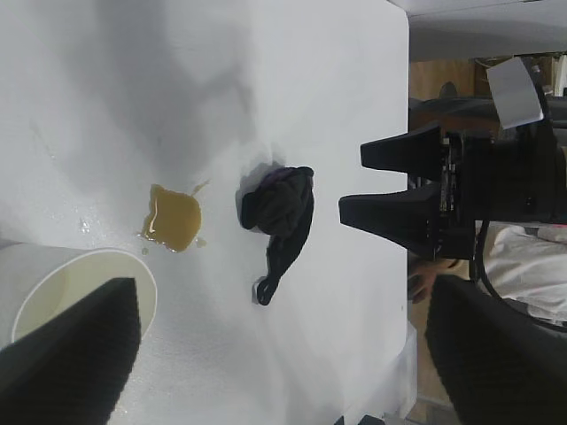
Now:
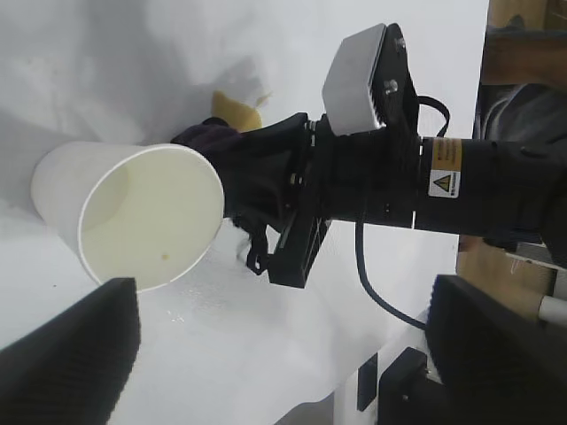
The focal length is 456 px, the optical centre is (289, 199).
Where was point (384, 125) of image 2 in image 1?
moved
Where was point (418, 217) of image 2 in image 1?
moved
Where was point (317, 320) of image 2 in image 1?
[270, 395]
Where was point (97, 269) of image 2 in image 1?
hidden
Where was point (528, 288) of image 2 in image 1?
hidden
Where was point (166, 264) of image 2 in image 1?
hidden
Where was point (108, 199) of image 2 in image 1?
[49, 297]
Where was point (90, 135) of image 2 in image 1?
[32, 237]
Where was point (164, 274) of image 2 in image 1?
hidden
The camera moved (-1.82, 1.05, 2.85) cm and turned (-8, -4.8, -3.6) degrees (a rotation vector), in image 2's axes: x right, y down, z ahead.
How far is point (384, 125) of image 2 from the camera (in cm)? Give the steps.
Same point in image 1: it moved, so can't triangulate
Estimated depth ≈ 20.8 cm
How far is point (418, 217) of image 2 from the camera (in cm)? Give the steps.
Same point in image 1: it moved, so can't triangulate
Estimated depth ≈ 23.3 cm
